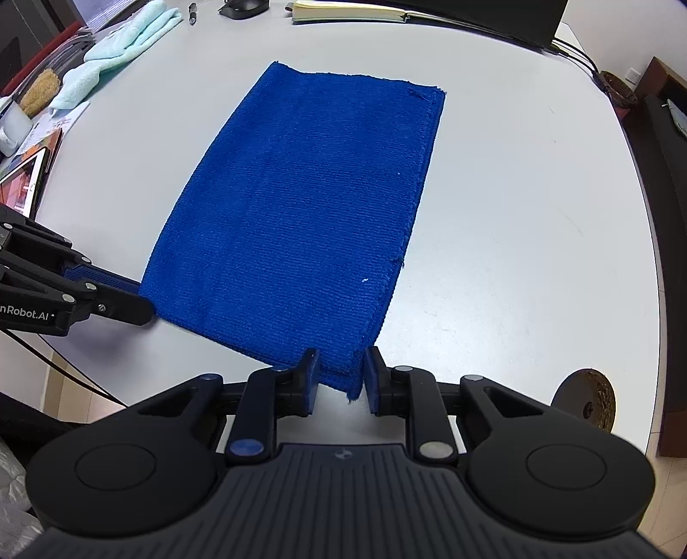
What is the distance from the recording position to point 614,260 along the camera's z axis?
0.175 m

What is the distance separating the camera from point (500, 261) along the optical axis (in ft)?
0.601

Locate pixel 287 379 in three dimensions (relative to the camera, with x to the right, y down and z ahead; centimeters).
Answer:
(-1.8, 3.3, 10.4)

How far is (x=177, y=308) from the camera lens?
18.6 cm

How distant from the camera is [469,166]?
0.687 ft

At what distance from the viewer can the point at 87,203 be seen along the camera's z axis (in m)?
0.237

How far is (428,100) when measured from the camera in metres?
0.232

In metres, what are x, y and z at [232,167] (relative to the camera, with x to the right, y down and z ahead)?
(-0.081, -0.085, 0.220)

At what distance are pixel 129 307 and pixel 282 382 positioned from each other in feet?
0.388

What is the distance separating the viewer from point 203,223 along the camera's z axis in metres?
0.204

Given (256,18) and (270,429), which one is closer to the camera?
(270,429)

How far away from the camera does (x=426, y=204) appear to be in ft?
0.658

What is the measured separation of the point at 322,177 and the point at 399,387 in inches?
6.06

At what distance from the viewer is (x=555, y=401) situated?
0.492 ft

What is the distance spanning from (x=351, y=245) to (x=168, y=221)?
13.3 centimetres

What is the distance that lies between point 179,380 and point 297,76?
27.1cm

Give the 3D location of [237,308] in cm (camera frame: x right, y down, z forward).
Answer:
(-6.1, 1.6, 18.2)

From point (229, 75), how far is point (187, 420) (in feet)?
1.129

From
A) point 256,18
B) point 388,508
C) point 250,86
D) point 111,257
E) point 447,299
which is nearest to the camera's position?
point 388,508

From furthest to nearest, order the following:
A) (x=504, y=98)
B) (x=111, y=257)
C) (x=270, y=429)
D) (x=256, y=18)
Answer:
(x=256, y=18) → (x=504, y=98) → (x=111, y=257) → (x=270, y=429)

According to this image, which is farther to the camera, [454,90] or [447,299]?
[454,90]

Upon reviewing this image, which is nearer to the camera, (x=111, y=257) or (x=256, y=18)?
(x=111, y=257)

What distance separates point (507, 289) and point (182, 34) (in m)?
0.566
